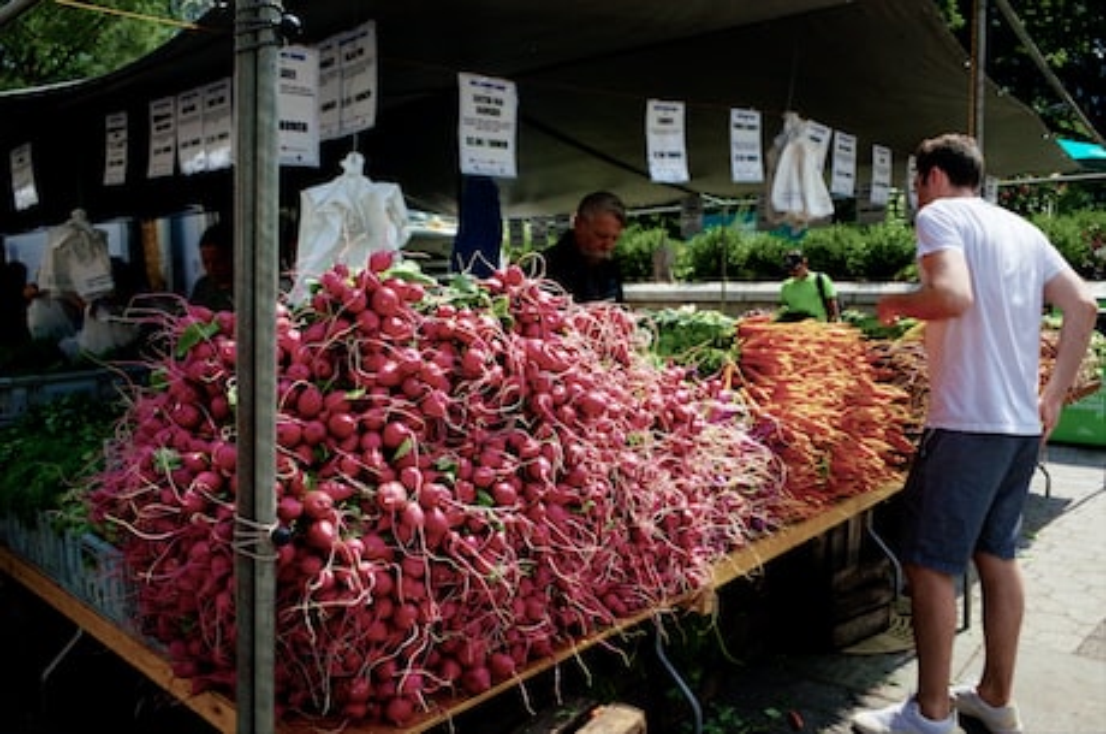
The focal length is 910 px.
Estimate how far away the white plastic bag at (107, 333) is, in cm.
491.8
